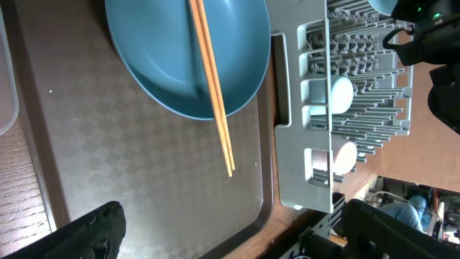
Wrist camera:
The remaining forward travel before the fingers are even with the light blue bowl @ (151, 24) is 21cm.
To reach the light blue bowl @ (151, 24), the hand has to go left.
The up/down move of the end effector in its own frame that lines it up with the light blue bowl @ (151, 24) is 6cm up.
